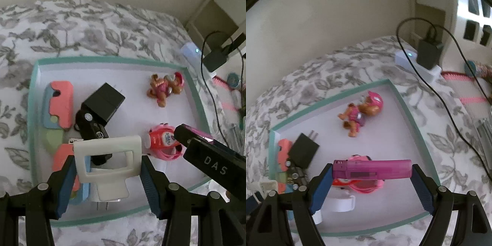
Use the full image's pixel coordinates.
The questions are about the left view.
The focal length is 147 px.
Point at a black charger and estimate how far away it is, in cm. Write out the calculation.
Location: (105, 102)
Opposite edges: (93, 93), (115, 112)
Size in the image = √((115 - 93)² + (112 - 93)²) = 29 px
True size ≈ 4.0 cm
Depth = focal length · true size / size in the image = 147 · 4.0 / 29 = 20.3 cm
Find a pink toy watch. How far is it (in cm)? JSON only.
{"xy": [163, 140], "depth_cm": 18.8}
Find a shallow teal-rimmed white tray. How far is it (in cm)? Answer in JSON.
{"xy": [107, 60], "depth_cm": 22.9}
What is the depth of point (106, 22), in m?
0.297
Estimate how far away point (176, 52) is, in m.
0.321
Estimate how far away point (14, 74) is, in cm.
20.8
